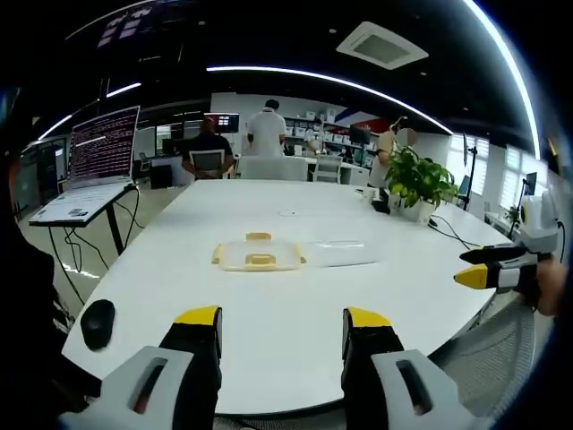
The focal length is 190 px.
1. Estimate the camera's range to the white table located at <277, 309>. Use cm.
28.4 cm.
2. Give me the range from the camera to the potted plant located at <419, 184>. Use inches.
25.4 in.
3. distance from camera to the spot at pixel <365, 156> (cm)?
407.2 cm.
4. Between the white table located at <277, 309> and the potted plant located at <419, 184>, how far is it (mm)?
756 mm.
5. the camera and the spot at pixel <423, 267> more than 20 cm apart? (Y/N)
Y.
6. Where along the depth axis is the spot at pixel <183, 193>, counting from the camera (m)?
0.836 m.
